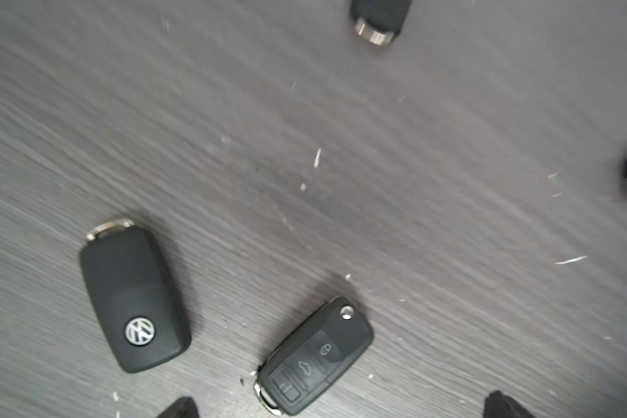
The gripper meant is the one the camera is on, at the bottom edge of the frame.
Measured sideways from the fingers, the position of the black plastic car key fob at (128, 279) is ten centimetres left.
Relative to where the jaws point in the wrist view, the black plastic car key fob at (128, 279) is one centimetre up.
The approach depth from the fingertips to the black plastic car key fob at (128, 279) is about six centimetres.
